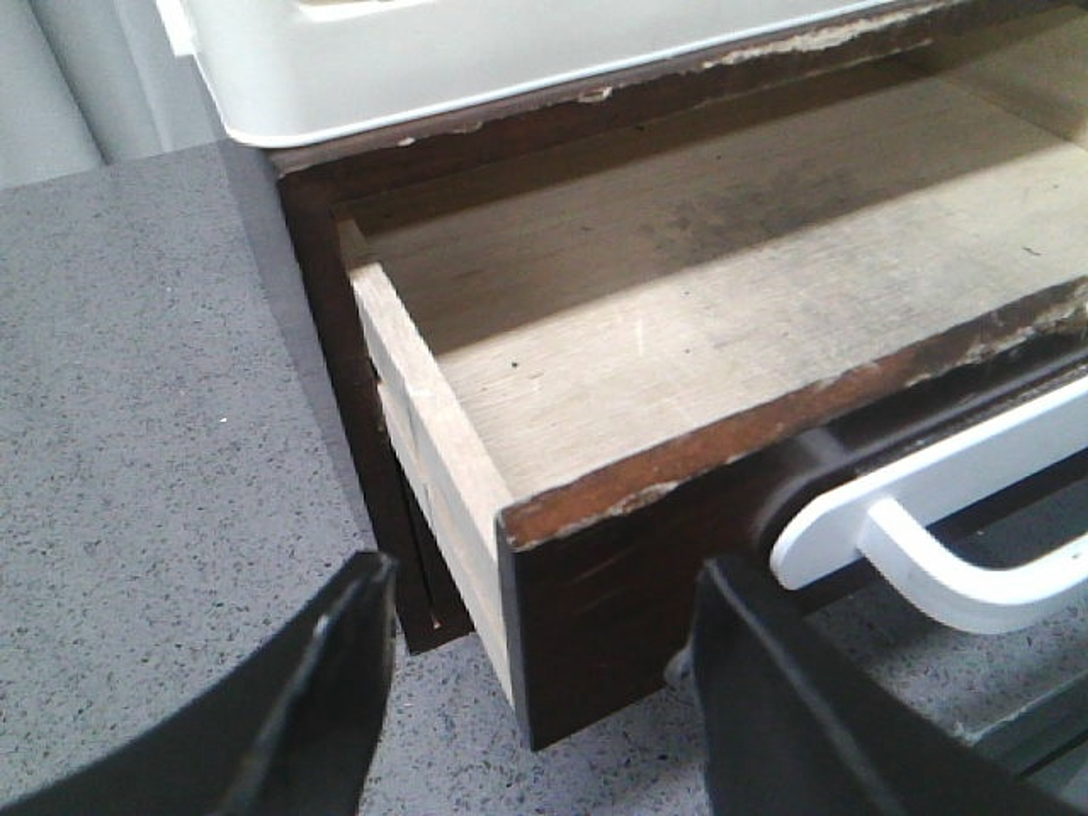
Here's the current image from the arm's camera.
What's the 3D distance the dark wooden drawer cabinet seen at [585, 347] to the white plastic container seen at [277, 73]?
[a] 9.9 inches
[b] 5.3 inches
b
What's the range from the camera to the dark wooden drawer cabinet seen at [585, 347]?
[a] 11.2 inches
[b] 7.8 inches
a
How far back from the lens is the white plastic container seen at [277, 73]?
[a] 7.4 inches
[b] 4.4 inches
a
